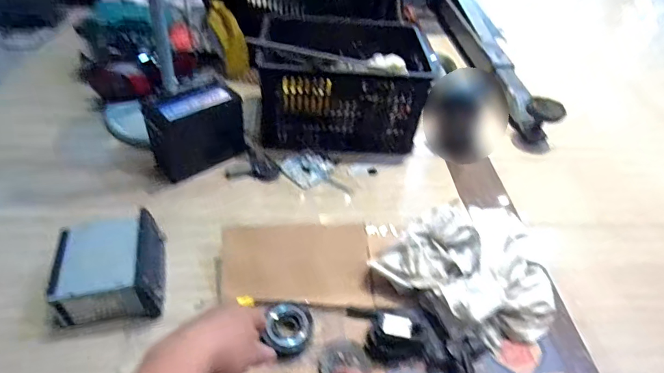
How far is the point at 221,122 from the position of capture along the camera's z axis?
4.115 ft

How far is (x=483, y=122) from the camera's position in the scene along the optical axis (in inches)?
58.51

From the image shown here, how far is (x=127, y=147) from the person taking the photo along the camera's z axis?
4.642 feet

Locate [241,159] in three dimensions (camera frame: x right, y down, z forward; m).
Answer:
(-0.271, -0.080, 1.281)

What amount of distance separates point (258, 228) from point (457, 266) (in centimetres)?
45.1

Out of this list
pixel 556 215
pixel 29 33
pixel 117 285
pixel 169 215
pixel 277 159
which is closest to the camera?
pixel 117 285

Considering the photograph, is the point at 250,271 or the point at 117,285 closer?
the point at 117,285

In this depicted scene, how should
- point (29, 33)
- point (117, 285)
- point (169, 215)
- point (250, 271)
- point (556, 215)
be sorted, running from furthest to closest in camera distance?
point (29, 33) > point (556, 215) > point (169, 215) > point (250, 271) > point (117, 285)

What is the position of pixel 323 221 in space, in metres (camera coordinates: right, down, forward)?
(-0.023, 0.097, 1.183)

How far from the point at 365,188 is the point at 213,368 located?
91.3cm

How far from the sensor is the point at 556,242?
1.100m

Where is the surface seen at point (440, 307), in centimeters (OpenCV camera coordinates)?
(22.3, 24.8, 87.5)

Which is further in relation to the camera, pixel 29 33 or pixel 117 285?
pixel 29 33

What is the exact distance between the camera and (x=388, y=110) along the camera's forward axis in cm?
125.0

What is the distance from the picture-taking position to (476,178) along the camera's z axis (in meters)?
1.290

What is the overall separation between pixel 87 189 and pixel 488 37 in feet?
5.248

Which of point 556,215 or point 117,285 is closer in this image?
point 117,285

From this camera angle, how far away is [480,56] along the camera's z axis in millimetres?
1794

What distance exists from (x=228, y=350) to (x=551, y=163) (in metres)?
1.335

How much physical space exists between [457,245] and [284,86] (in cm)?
64.8

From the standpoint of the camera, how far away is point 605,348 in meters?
1.024

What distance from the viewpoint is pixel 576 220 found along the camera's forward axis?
1.361 metres

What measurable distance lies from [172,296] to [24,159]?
2.417 feet
